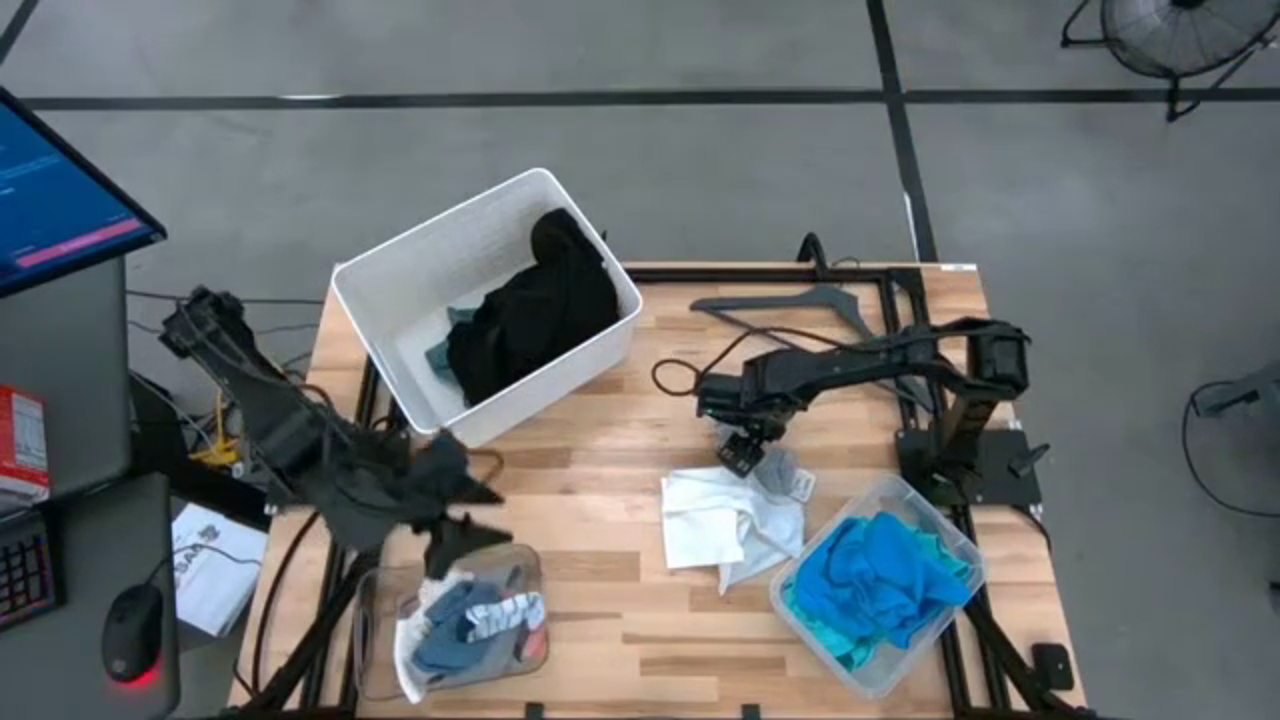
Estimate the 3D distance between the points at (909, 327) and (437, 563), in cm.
56.1
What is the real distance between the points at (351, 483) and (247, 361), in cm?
19.3
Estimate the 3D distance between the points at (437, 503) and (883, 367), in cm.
51.2
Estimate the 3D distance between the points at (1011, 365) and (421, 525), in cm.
64.8
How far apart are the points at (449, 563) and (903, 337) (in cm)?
54.0
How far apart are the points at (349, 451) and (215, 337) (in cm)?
20.4
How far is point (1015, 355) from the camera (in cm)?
67.5
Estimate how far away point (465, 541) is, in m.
0.641
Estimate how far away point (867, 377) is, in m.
0.750
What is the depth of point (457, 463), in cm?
66.2
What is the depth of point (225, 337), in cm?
66.6
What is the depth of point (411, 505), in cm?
66.7
